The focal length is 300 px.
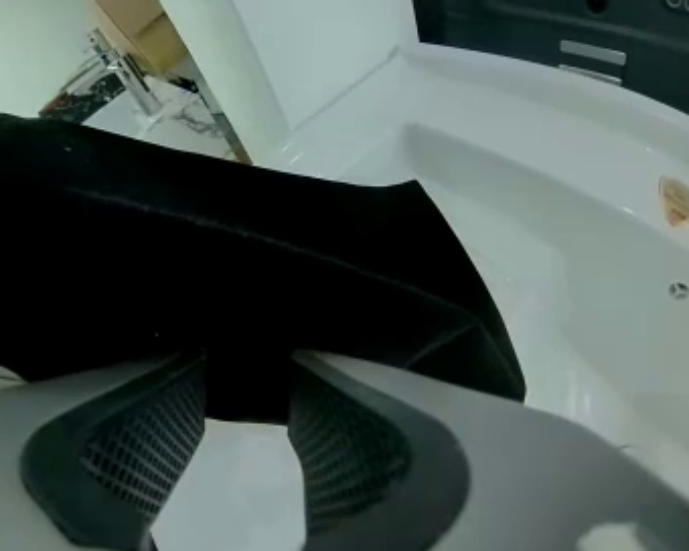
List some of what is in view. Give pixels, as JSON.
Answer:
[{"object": "black fabric", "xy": [199, 262]}]

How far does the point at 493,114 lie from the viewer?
26.6cm

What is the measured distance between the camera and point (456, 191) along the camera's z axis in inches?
11.70

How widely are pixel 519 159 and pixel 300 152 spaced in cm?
20.1

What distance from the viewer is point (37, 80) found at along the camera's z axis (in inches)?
62.41

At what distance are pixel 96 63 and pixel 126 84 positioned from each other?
1.319m

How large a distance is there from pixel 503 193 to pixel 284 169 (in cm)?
20.4

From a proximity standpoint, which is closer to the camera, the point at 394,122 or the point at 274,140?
the point at 394,122

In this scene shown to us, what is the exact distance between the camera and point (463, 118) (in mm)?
277

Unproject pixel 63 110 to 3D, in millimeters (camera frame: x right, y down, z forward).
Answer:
(-1112, -637, 771)

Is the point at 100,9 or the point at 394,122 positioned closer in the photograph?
the point at 394,122

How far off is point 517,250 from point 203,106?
1.638 ft

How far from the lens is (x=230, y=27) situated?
0.704 feet

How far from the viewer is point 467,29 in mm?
437

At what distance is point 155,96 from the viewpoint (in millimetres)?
512

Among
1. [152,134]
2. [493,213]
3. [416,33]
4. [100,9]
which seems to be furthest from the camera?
[100,9]

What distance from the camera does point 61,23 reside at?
1423 mm

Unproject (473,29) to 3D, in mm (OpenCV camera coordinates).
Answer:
(251, -396, 429)
